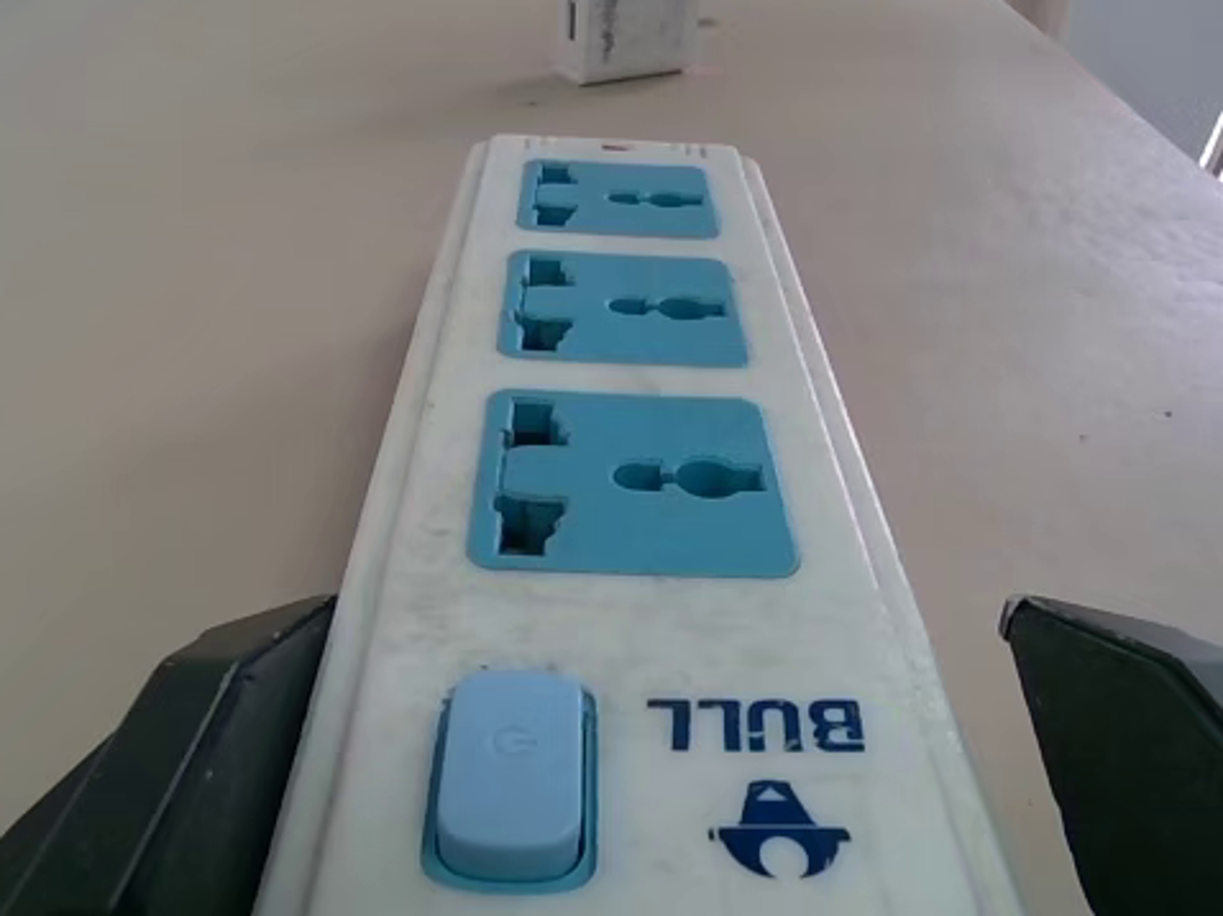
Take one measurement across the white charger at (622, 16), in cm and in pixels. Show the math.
Actual span ≈ 4.5 cm
Edge pixels: (559, 16), (697, 16)
Span in the image = 697 - 559 = 138 px
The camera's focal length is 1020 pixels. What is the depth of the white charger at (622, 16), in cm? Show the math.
Distance = focal length * actual span / span in the image = 1020 * 4.5 / 138 = 33.3 cm
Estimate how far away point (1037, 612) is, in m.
0.092
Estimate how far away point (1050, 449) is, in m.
0.177
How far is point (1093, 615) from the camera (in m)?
0.089
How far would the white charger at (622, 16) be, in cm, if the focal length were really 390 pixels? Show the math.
Distance = focal length * actual span / span in the image = 390 * 4.5 / 138 = 12.7 cm
